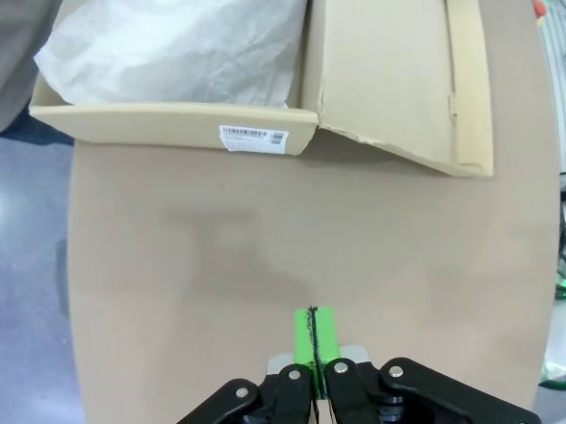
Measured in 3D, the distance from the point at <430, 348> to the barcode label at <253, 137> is 29.5 cm.
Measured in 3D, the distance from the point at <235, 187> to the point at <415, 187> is 18.6 cm.
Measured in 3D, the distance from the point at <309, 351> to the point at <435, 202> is 28.5 cm.
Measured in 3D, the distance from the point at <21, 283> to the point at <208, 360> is 131.4 cm.
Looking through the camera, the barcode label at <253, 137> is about 25.9 cm away.
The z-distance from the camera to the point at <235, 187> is 33.3 cm.
